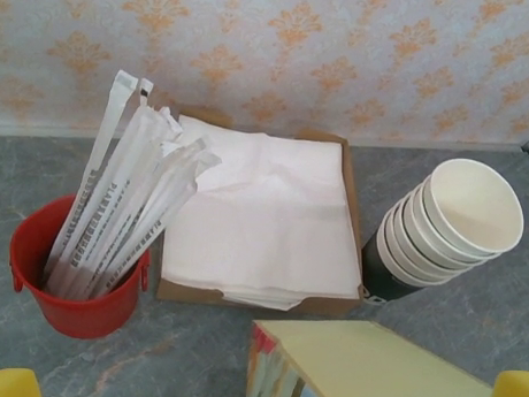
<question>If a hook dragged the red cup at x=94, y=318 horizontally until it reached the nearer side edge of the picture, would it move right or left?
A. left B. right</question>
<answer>A</answer>
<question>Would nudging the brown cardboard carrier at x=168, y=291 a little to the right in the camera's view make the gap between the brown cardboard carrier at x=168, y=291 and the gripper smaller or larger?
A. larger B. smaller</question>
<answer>B</answer>
